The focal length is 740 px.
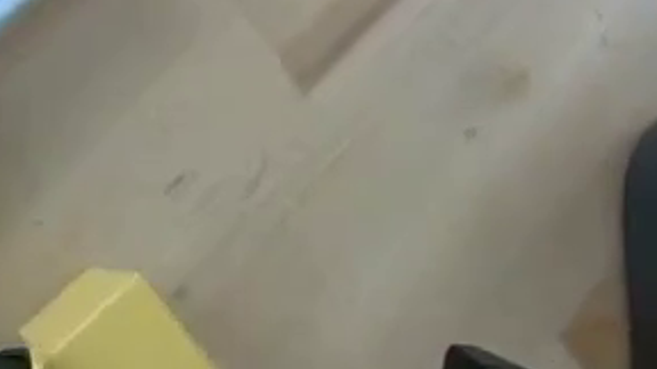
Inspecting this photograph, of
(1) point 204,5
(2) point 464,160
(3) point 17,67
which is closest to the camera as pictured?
(3) point 17,67

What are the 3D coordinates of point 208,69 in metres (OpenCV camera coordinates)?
(-0.024, -0.023, 0.149)

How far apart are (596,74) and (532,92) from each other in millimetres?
21

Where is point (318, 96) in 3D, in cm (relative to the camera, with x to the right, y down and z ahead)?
(-0.3, -1.8, 16.2)

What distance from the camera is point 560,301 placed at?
195mm

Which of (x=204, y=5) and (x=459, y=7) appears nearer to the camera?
(x=204, y=5)

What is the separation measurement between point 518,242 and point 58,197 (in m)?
0.111

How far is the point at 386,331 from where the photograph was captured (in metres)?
0.168

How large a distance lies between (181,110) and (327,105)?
33 mm

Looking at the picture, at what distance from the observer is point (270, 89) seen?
0.512ft

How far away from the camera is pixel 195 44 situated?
5.82 inches

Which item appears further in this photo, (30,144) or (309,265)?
(309,265)

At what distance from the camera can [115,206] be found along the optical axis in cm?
13.7

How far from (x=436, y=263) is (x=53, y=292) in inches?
3.45

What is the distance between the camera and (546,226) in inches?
7.63

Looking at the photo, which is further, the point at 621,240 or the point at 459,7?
the point at 621,240

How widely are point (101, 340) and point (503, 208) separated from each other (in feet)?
0.366

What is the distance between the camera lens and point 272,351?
0.503 feet

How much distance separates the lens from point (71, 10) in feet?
0.443

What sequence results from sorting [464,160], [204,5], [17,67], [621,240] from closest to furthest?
[17,67]
[204,5]
[464,160]
[621,240]

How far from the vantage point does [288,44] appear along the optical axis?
0.159m

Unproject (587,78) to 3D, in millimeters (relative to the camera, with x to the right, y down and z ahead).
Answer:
(62, -26, 203)

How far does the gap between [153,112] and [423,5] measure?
0.069 m
